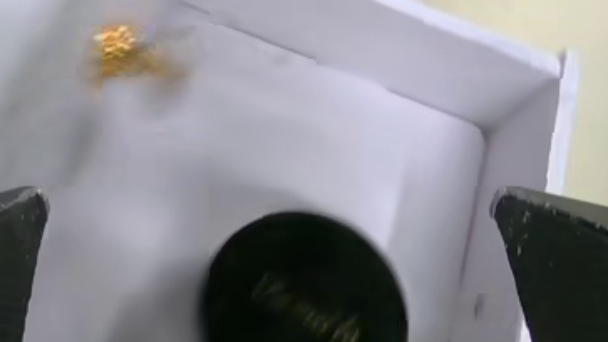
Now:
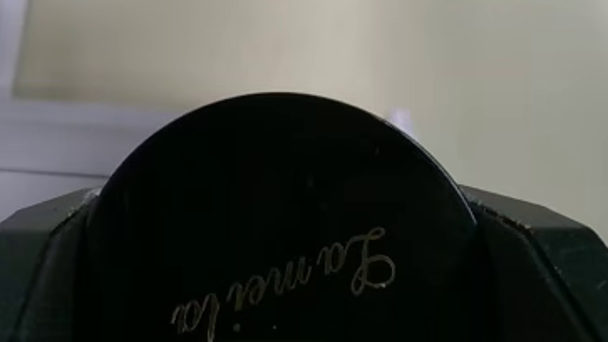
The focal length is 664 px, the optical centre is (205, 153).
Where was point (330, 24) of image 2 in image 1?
out of view
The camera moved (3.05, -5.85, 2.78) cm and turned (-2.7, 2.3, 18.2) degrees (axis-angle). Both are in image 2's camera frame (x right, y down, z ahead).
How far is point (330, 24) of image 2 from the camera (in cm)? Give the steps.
Same point in image 1: out of view, so can't triangulate
Depth ≈ 22.5 cm
